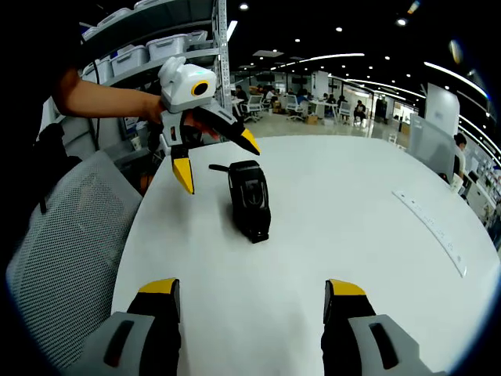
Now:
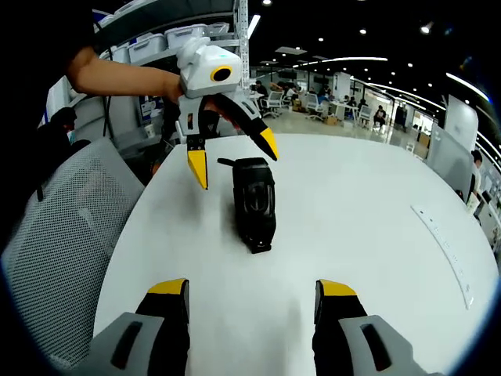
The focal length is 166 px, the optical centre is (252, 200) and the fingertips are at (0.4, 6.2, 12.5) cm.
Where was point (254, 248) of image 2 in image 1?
[254, 238]
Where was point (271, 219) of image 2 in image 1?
[266, 211]
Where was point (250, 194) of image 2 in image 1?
[247, 190]
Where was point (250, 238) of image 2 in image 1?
[250, 230]
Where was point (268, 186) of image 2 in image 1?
[262, 183]
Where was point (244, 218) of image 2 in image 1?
[242, 214]
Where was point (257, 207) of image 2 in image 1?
[255, 201]
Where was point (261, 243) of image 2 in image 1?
[260, 233]
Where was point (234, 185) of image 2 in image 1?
[231, 186]
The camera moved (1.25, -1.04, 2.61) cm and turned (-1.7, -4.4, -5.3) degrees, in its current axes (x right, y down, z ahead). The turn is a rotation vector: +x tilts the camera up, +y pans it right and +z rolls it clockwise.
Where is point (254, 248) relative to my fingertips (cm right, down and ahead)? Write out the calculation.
Match in image 1: (254, 238)
Lens distortion: small
Corrected for the turn = (254, 238) rotated by (1.7, 4.4, 5.3) degrees = (263, 234)
Shift in y = 234 - 248 = -14 px
Pixels from centre = 234 - 200 = 34 px
Depth = (focal length * move down - pixels from centre * move ahead) / shift = (166 * (-1.04) - 34 * 2.61) / (-14) = (-172.64 - 88.74) / (-14) = -261.38 / (-14) = 18.7 cm
Right of the camera ~ 0.3 cm
Down from the camera ~ 5.6 cm
Offset = (right, down, depth) - fingertips = (0.3, 5.6, 18.7) - (0.4, 6.2, 12.5) = (-0.1, -0.6, 6.2) cm
Between the fingers? no
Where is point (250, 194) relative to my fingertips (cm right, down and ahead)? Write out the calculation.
Match in image 1: (247, 190)
Lens distortion: small
Corrected for the turn = (247, 190) rotated by (1.7, 4.4, 5.3) degrees = (261, 185)
Shift in x = 261 - 250 = 11 px
Pixels from centre = 261 - 252 = 9 px
Depth = (focal length * move right - pixels from centre * move ahead) / shift = (166 * 1.25 - 9 * 2.61) / 11 = (207.5 - 23.49) / 11 = 184.01 / 11 = 16.7 cm
Right of the camera = (x - centre x) * depth / focal length = (250 - 252) * 16.7 / 166 = -0.2 cm
Down from the camera = (y - centre y) * depth / focal length = (194 - 200) * 16.7 / 166 = -0.6 cm
Offset = (right, down, depth) - fingertips = (-0.2, -0.6, 16.7) - (0.4, 6.2, 12.5) = (-0.6, -6.8, 4.2) cm
Between the fingers? no
